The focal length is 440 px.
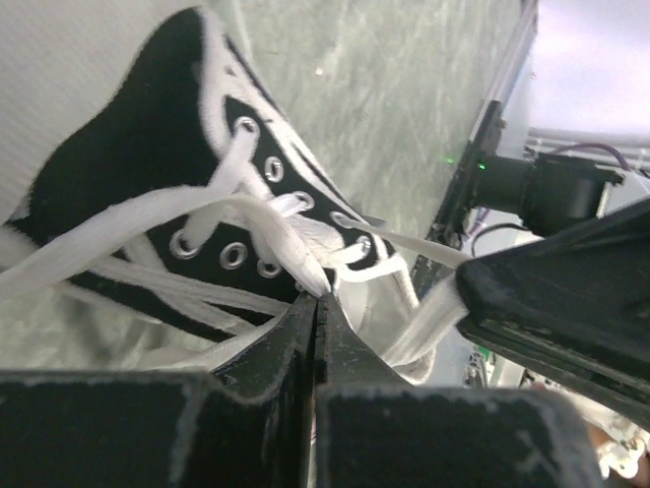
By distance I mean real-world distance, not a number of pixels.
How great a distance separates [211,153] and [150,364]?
105mm

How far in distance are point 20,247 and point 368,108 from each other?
0.22 m

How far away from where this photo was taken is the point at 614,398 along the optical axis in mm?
91

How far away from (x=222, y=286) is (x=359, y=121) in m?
0.18

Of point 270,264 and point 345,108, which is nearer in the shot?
point 270,264

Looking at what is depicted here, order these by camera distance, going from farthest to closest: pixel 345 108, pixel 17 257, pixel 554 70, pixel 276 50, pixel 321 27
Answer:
pixel 554 70
pixel 345 108
pixel 321 27
pixel 276 50
pixel 17 257

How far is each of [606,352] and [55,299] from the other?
157 millimetres

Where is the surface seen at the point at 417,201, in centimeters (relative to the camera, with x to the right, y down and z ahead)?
(8.6, -3.9, 40.3)

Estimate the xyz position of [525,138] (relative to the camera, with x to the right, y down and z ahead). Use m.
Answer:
(0.359, -0.188, 0.772)

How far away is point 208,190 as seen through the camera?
0.403 feet

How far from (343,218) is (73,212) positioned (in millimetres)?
86

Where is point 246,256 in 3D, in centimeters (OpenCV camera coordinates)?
(-2.4, 0.4, 13.5)

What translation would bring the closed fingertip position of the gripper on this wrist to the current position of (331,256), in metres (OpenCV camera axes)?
(0.004, -0.014, 0.000)

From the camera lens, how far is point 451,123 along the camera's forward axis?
1.402 feet

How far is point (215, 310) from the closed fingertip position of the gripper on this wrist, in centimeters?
3.4

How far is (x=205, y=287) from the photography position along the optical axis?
13.0 cm

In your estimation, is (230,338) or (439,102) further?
(439,102)

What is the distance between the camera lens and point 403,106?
0.33 meters

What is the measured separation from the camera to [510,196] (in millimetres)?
477

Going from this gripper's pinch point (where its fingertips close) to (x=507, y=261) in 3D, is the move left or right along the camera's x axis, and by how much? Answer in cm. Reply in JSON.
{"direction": "right", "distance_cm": 4.4}

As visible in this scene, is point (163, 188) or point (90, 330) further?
point (90, 330)

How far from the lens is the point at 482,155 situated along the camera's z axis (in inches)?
19.87

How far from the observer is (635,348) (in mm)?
86

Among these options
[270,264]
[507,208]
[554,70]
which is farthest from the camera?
[554,70]

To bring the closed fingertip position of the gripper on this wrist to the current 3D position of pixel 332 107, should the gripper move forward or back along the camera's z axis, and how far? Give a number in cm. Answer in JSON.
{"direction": "forward", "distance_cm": 10.2}

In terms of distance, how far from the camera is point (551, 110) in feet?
2.45
